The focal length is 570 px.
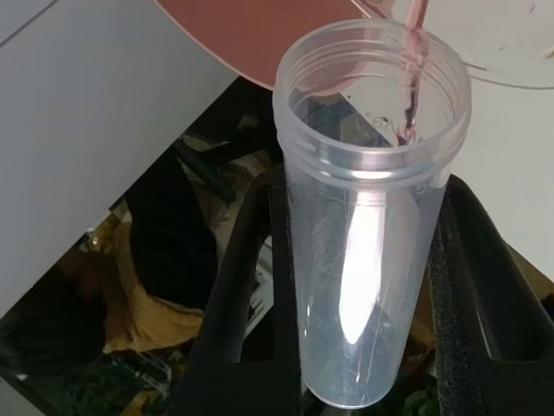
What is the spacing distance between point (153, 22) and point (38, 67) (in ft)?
0.421

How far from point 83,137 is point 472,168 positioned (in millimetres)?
370

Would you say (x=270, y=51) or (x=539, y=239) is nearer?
(x=270, y=51)

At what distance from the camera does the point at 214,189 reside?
1.108 metres

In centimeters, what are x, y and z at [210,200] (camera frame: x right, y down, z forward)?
(-12.5, -1.4, 111.5)

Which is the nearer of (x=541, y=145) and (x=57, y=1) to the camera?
(x=541, y=145)

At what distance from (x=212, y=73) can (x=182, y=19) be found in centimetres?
46.8

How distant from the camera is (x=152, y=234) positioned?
1.076 m

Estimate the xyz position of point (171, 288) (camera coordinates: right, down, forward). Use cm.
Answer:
(-19.5, 15.1, 108.4)

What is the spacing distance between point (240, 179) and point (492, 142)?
834 mm

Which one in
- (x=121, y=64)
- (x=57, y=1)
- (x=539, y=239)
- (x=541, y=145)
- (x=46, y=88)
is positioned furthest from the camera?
(x=121, y=64)

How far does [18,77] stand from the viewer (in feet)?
1.348

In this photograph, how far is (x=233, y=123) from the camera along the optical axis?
112.0cm

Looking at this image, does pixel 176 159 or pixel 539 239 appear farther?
pixel 176 159

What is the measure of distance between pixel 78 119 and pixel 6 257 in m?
0.173

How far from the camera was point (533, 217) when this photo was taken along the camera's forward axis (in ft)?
1.101

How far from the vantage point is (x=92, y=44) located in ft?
1.501

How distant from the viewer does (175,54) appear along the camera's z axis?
1.958ft

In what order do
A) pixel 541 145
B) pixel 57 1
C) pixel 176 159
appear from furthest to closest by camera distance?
pixel 176 159, pixel 57 1, pixel 541 145

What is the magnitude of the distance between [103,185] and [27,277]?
135mm

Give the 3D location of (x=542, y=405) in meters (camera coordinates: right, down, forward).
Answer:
(0.033, 0.025, 0.069)

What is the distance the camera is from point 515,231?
36.1cm

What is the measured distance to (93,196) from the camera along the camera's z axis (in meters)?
0.671
